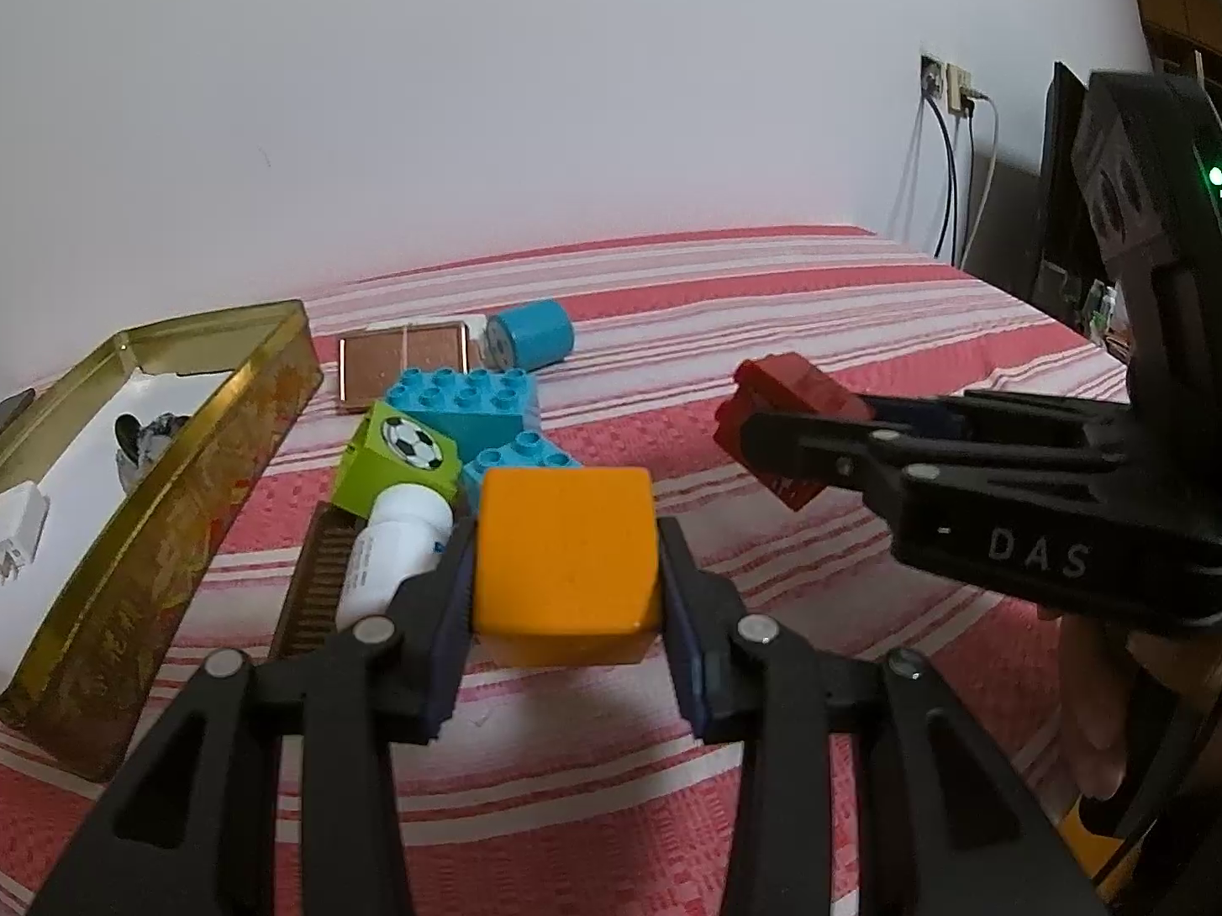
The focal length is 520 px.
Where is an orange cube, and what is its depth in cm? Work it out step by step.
Pixel: (566, 564)
Endpoints: (476, 566), (658, 566)
Apparent size = 658 - 476 = 182 px
Physical size ≈ 3.4 cm
Depth = focal length * physical size / apparent size = 520 * 3.4 / 182 = 9.7 cm
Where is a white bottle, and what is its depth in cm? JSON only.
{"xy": [392, 551], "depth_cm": 14.5}
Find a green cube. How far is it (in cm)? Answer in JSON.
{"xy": [396, 467], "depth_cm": 17.5}
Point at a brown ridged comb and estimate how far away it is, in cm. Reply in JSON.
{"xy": [320, 576], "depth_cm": 16.2}
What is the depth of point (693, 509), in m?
0.195
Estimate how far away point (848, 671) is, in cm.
6.4
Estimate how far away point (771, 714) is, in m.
0.055
